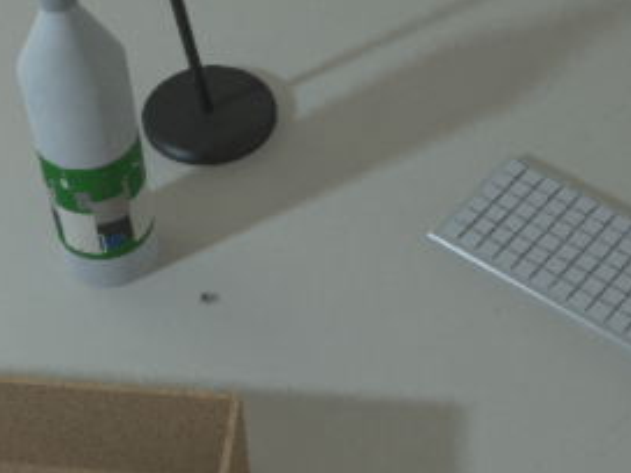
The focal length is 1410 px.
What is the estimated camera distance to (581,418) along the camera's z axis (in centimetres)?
116.5

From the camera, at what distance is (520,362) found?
1.203 metres

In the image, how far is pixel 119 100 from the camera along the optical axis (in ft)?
3.688

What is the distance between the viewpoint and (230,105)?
139.6cm

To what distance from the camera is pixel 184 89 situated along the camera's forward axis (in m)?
1.413
